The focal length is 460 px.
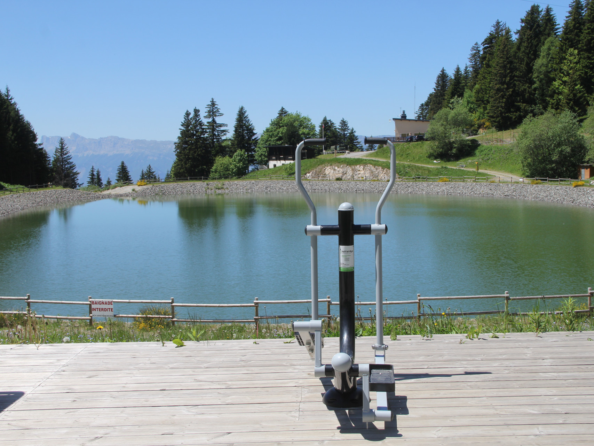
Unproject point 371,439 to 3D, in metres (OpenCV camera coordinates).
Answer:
(0.57, 1.63, 3.46)

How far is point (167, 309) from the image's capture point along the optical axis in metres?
14.1

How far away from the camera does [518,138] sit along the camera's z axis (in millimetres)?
53640

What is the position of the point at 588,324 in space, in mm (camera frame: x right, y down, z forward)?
(4470, 1554, 6947)

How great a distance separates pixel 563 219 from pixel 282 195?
133 ft

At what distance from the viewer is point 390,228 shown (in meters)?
31.6

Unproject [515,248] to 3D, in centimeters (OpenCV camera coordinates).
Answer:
(1123, 132, 2343)

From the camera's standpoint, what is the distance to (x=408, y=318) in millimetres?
11982

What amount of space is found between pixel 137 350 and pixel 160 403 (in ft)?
5.08

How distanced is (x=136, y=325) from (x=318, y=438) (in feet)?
26.8

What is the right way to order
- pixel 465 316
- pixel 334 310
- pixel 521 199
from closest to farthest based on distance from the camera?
pixel 465 316
pixel 334 310
pixel 521 199

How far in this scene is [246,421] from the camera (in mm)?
3719

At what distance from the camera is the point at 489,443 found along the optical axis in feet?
10.8

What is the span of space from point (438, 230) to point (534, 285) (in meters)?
14.0

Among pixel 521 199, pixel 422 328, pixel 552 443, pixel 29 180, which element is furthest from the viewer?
pixel 29 180

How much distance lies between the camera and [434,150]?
2706 inches

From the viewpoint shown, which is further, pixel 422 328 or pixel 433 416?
pixel 422 328

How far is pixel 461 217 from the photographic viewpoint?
36.0 metres

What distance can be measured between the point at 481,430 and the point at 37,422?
11.6 feet

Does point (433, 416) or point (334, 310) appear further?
point (334, 310)

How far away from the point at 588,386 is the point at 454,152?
220ft

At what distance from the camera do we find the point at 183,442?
3.46 meters
